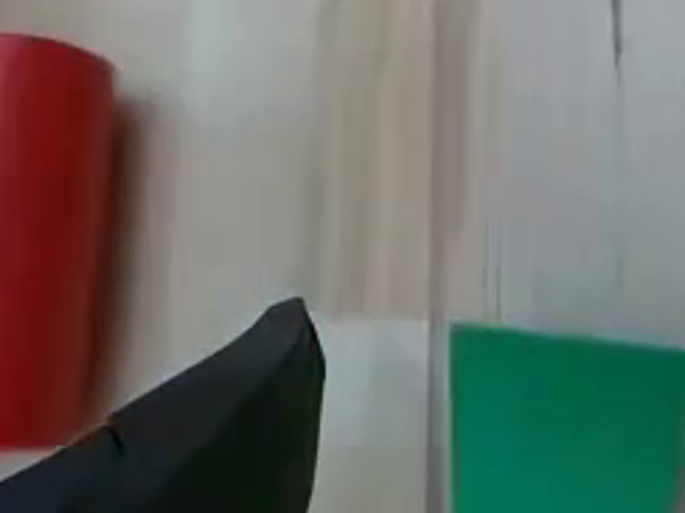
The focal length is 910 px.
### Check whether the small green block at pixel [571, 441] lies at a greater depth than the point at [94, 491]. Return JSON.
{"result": true}

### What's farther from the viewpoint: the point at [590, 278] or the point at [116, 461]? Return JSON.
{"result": "point at [590, 278]"}

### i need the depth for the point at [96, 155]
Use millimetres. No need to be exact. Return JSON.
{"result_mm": 147}

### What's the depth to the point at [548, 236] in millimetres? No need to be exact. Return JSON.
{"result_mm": 139}

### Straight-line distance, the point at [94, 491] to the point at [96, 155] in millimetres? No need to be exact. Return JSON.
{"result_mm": 89}

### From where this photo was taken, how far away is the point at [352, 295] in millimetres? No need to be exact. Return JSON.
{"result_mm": 145}

